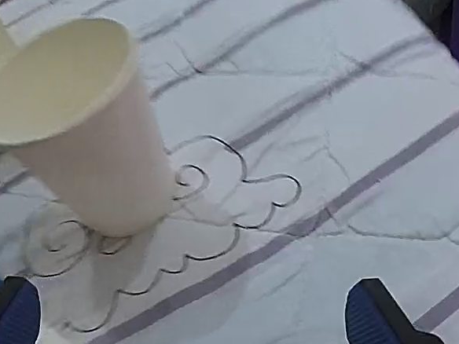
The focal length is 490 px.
The white paper cup at (100, 108) length?
A. 1.3 in
B. 3.5 in
C. 5.6 in
D. 2.1 in
Answer:
B.
